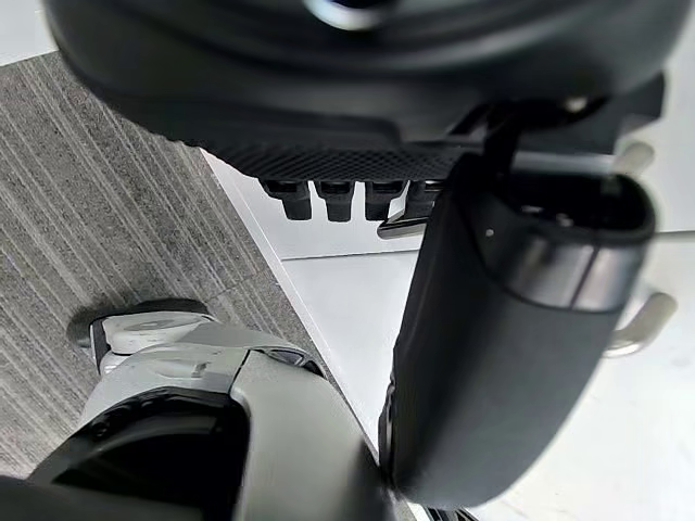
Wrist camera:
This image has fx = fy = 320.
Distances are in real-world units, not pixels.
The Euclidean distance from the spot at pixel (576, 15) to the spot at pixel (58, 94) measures seventy-one centimetres.
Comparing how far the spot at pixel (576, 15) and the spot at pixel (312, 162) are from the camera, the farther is the spot at pixel (312, 162).
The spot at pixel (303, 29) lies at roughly four centimetres from the camera.
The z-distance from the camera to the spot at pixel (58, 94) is forty-nine centimetres.
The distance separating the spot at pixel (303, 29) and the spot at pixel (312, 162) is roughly four centimetres.
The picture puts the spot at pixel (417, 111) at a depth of five centimetres.
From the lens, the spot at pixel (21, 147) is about forty-seven centimetres away.
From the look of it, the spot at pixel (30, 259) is forty-eight centimetres from the camera.
